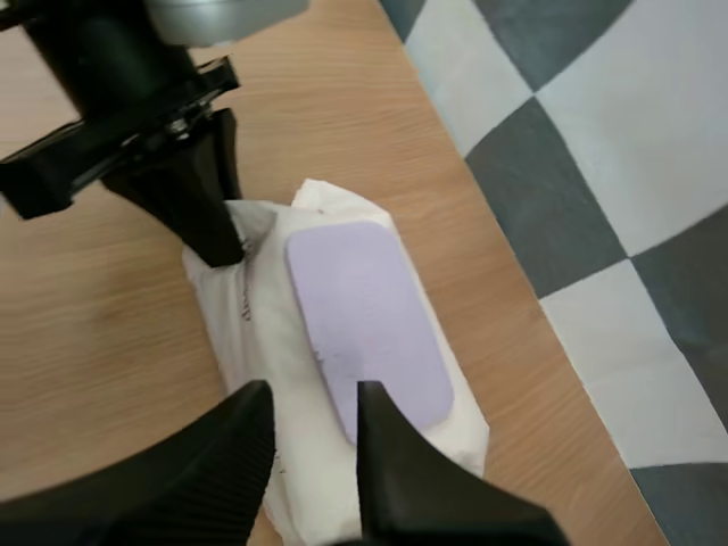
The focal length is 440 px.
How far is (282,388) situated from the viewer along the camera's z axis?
20.3 centimetres

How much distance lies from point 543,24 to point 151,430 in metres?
0.398

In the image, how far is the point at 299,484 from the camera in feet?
0.636

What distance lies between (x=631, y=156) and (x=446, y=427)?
24.1 centimetres

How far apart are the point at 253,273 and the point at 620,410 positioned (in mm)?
324

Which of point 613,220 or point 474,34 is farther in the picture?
point 474,34

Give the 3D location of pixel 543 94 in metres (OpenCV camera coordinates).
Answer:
(0.146, -0.152, 0.363)

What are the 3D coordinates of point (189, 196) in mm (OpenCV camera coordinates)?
(-86, -39, 213)

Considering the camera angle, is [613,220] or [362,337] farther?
[613,220]

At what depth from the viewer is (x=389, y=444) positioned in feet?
0.257

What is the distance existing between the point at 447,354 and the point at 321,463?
0.093m

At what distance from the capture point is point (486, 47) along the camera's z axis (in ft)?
1.279

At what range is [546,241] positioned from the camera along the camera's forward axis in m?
0.387

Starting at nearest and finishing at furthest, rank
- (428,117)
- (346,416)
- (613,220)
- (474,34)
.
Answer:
(346,416)
(613,220)
(474,34)
(428,117)

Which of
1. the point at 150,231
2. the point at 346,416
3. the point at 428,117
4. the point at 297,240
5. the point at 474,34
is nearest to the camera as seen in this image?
the point at 346,416

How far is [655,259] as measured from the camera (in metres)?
0.318

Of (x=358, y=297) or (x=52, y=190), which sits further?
(x=358, y=297)

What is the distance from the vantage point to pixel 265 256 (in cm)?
22.1

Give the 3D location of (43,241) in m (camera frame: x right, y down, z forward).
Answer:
(-0.182, -0.020, 0.246)

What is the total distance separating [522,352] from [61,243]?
33.7 cm

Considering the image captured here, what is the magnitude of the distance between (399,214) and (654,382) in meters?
0.238

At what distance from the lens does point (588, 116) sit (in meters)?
0.339

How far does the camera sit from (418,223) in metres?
0.374
